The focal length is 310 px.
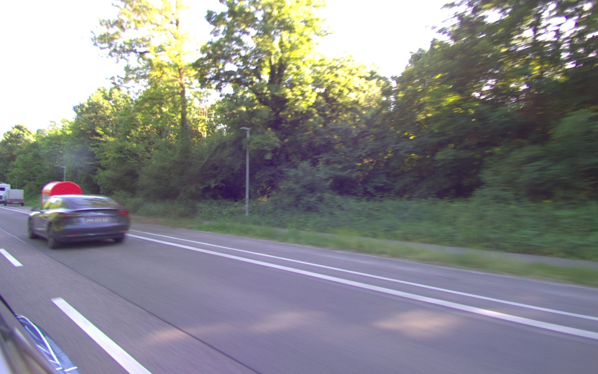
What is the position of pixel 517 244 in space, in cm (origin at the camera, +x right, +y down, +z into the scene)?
(646, 164, 940)

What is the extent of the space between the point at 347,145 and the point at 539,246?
13.8m

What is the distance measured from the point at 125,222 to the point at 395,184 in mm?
14340

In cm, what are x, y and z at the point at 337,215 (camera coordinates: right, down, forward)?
(180, 126, 1462)

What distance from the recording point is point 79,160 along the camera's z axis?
47.4m

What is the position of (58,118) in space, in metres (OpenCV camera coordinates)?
(-56.51, -15.61, 72.69)

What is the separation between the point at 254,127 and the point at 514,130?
50.2ft

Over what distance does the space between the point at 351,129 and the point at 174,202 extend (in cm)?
1107

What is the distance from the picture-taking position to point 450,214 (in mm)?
11921

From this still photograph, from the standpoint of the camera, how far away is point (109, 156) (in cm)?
4263

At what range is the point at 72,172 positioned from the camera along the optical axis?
46.2m

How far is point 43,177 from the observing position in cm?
5625

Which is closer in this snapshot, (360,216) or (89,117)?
(360,216)

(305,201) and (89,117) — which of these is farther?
(89,117)

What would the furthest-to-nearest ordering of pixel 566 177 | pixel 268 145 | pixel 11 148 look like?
pixel 11 148 > pixel 268 145 > pixel 566 177

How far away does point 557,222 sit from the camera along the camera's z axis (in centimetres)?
979

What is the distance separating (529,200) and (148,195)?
560 inches

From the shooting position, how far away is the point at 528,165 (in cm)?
1249

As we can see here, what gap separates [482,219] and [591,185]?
333 centimetres

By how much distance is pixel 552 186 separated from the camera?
11.6m

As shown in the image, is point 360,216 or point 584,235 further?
point 360,216

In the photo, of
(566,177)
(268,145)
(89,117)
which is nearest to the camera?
(566,177)

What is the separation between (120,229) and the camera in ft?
24.0
